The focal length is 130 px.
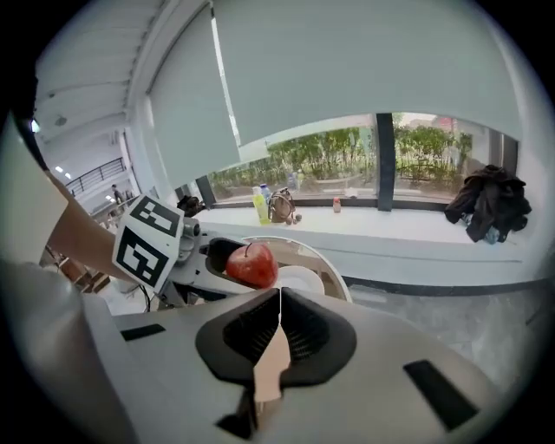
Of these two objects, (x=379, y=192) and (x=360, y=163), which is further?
(x=360, y=163)

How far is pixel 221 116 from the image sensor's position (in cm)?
83.4

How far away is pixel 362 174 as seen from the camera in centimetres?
77.3

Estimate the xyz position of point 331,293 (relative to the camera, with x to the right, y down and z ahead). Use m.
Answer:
(0.126, 0.167, 0.277)

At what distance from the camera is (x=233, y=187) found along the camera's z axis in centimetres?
150.4

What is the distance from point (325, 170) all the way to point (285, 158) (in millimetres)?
340

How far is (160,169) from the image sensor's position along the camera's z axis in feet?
5.911

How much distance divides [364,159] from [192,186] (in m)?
2.670

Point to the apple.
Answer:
(252, 265)

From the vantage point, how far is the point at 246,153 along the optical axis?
1152 mm

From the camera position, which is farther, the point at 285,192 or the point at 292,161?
the point at 292,161

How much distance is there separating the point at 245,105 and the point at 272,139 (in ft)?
1.099

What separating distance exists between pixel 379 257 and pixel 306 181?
0.751m

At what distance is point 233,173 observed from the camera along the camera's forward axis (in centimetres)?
138.1

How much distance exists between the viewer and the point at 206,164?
46.63 inches

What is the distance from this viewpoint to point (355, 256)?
0.627 metres

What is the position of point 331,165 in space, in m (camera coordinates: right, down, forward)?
(0.381, -0.415, 0.860)
